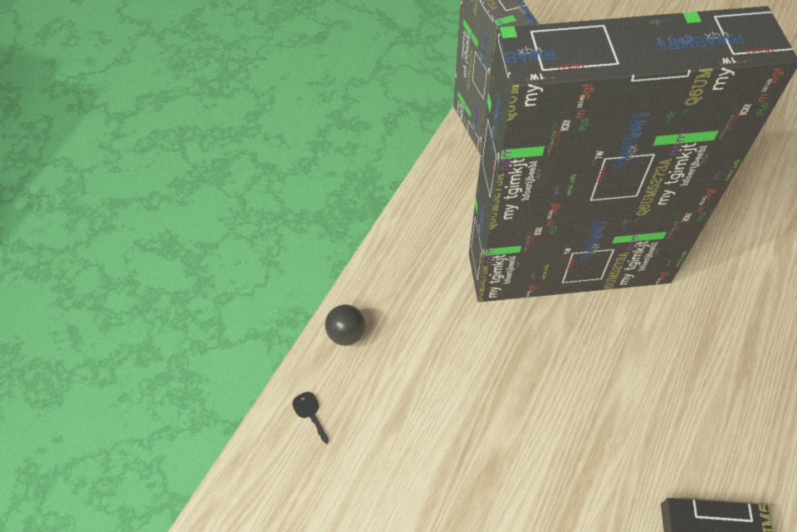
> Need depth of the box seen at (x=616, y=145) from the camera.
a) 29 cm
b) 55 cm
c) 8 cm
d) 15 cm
b
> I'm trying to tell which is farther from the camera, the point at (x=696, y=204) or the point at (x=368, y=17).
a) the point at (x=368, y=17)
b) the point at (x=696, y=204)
a
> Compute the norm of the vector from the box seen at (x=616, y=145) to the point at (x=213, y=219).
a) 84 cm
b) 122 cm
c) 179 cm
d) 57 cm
b
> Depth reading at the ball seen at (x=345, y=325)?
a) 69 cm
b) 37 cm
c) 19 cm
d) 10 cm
a
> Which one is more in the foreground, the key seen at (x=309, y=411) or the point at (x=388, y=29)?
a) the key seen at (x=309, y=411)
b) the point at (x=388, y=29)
a
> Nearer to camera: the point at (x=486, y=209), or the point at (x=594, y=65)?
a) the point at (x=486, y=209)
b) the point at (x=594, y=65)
b
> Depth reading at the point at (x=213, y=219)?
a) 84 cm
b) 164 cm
b
